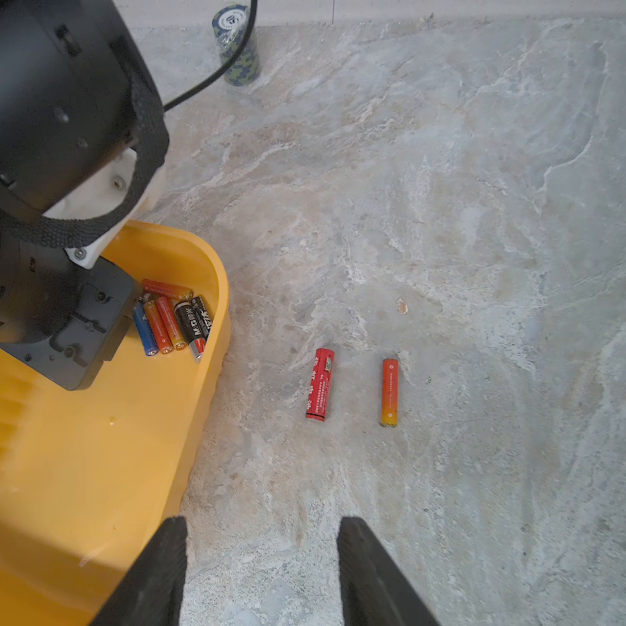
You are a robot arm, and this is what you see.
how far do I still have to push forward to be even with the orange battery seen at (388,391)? approx. 14 centimeters
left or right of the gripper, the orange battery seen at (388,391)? right
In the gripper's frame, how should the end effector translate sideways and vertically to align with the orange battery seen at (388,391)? 9 centimeters to the right / 5 centimeters down
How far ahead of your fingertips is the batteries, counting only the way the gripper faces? approx. 19 centimeters
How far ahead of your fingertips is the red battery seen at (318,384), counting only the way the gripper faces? approx. 14 centimeters
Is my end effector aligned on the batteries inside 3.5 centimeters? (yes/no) no
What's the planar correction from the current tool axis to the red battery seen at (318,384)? 4 centimeters to the right / 5 centimeters down
